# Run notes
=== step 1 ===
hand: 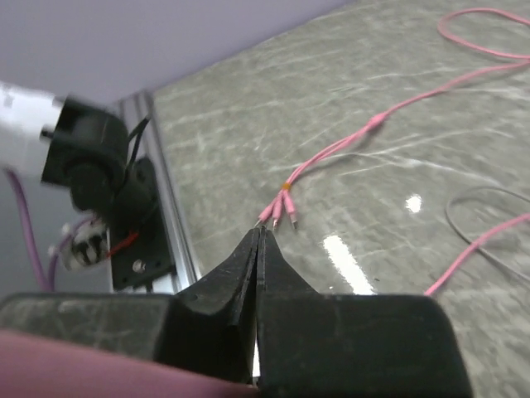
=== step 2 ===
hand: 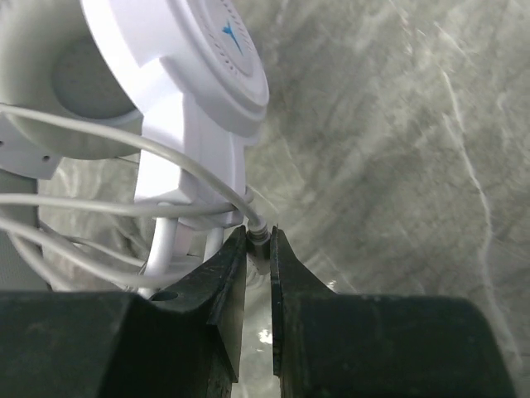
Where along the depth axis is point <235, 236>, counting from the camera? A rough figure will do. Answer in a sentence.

The distance between the lens and point <235, 236> is 135 mm.

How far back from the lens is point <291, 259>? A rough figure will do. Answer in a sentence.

The estimated depth of point <291, 259> from the camera is 107 mm.

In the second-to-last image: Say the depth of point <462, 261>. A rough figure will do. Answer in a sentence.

Point <462, 261> lies at roughly 287 mm from the camera.

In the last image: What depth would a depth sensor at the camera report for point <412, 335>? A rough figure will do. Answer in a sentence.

Point <412, 335> sits 31 mm from the camera.

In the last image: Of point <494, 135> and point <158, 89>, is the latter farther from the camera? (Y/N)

N

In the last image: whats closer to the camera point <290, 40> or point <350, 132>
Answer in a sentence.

Between point <290, 40> and point <350, 132>, the one more in the foreground is point <350, 132>.

